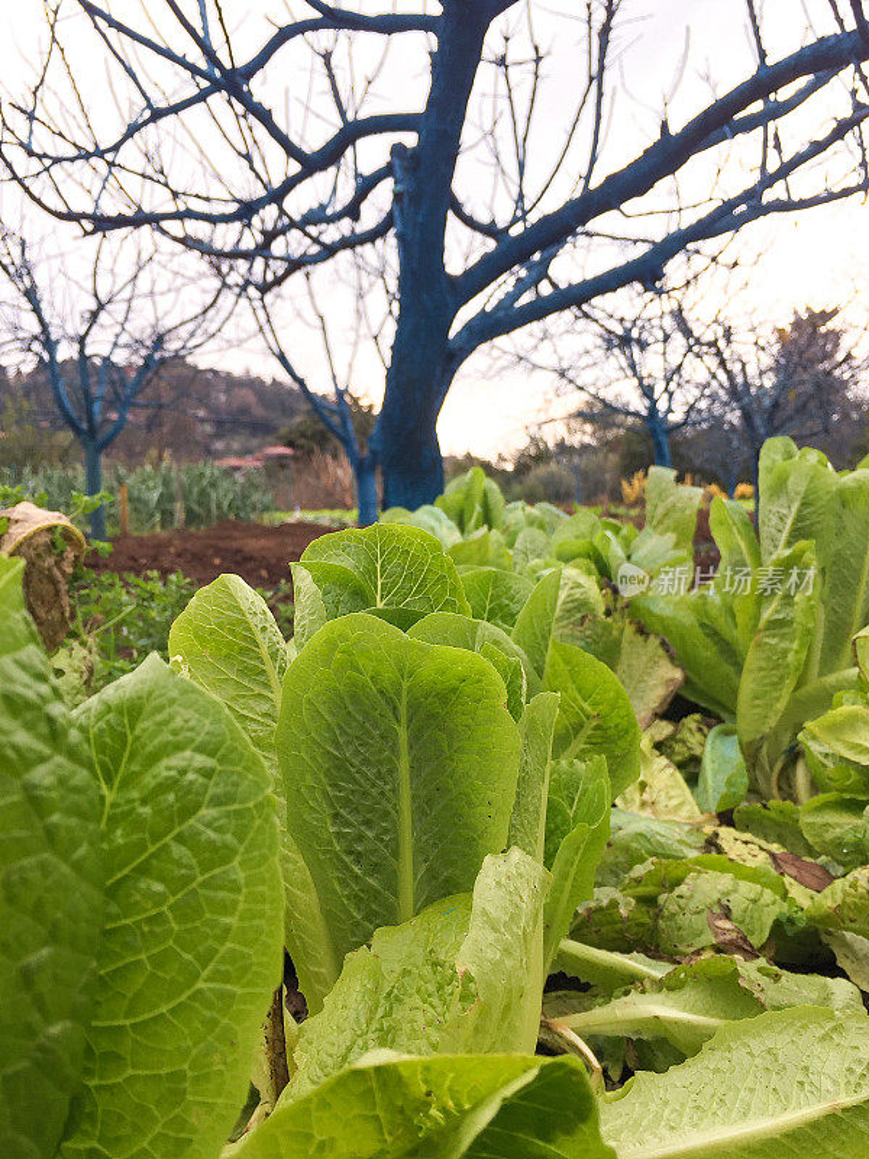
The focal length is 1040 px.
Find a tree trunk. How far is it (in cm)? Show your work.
Location: (412, 432)
Edge pixels: (407, 507), (414, 355)
Apparent size = sqrt((414 - 407)^2 + (507 - 355)^2) = 152 px
Physical size: about 51.9 cm
Distance from the camera = focal length * physical size / apparent size = 1040 * 51.9 / 152 = 355.1 cm
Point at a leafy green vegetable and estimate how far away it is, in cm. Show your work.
Location: (393, 772)
Edge pixels: (390, 923), (396, 628)
Apparent size = sqrt((396 - 390)^2 + (923 - 628)^2) = 295 px
Physical size: about 20.8 cm
Distance from the camera = focal length * physical size / apparent size = 1040 * 20.8 / 295 = 73.3 cm
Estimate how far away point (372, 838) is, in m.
0.74
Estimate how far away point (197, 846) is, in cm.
66.4
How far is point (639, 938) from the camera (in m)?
0.88
